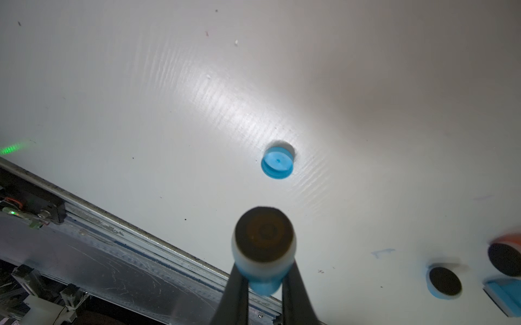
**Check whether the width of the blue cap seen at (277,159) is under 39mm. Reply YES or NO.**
YES.

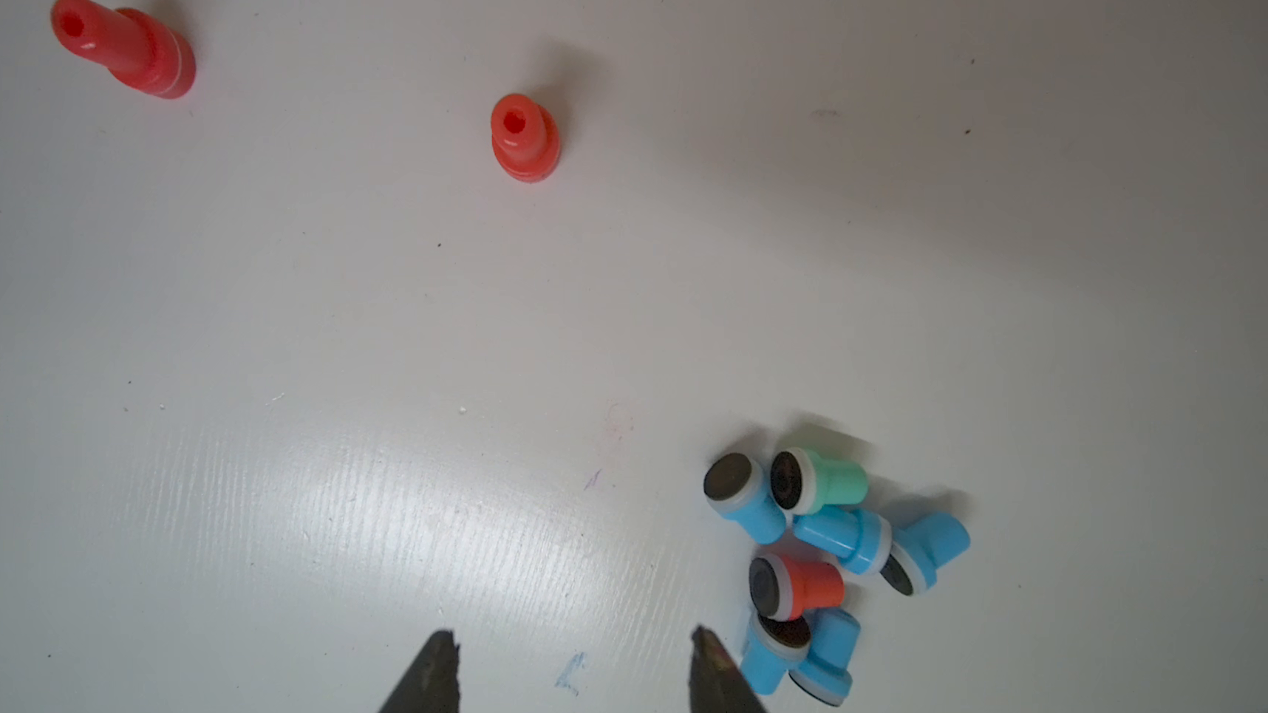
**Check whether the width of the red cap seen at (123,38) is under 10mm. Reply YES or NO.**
NO.

